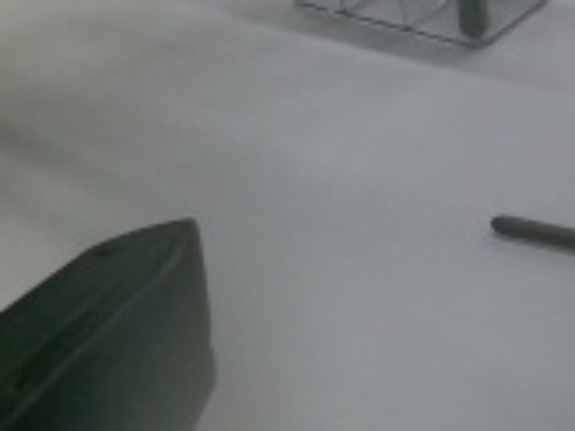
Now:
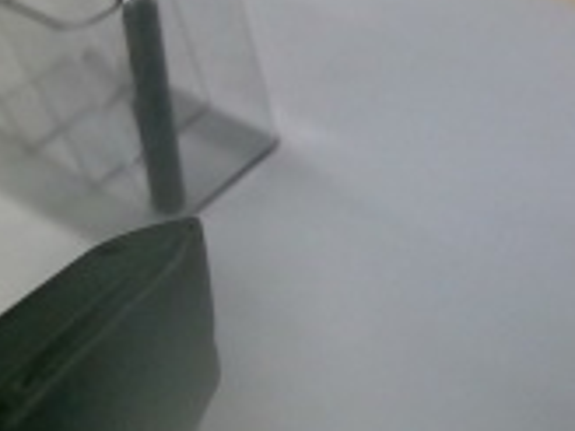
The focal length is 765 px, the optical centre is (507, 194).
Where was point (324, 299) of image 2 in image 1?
out of view
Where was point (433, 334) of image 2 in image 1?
out of view
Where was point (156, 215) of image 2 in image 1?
[462, 42]
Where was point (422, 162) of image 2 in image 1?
out of view
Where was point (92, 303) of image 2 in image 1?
on the gripper
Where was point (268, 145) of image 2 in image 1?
[540, 0]
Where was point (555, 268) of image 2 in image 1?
out of view
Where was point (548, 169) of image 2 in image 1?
out of view
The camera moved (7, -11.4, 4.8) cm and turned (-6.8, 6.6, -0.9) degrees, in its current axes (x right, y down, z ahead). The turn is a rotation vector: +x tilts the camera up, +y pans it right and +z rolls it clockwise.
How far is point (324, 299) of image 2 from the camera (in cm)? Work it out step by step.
In image 1: out of view, so can't triangulate
Estimated depth ≈ 25.0 cm
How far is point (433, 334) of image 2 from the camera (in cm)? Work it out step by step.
In image 1: out of view, so can't triangulate
Estimated depth ≈ 24.0 cm
